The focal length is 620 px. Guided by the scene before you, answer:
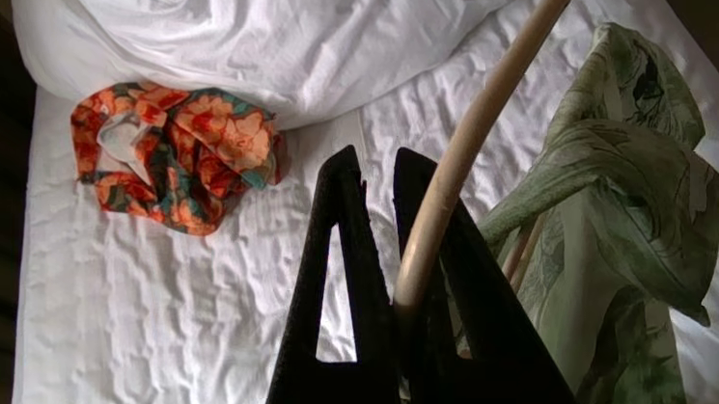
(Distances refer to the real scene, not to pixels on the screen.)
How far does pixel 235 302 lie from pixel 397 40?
1.522 ft

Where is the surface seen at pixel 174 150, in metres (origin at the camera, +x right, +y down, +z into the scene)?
(-0.293, -0.080, 0.964)

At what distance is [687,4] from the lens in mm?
1577

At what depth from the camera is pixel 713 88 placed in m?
0.844

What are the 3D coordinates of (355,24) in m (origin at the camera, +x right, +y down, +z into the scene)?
(-0.007, -0.260, 0.909)

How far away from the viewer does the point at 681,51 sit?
87.4 centimetres

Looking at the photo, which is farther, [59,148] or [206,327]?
[59,148]

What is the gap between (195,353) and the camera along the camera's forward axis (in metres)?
0.915

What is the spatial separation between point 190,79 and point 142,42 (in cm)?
10.3

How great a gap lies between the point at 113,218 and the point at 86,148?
0.497 ft

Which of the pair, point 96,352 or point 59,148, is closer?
point 96,352

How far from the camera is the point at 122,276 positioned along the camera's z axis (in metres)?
1.023

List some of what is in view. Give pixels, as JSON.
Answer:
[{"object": "hanger", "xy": [461, 142]}]

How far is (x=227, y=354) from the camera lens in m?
0.899

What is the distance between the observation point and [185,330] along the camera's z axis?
939mm

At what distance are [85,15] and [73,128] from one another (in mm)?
208

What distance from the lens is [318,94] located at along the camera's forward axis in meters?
0.963
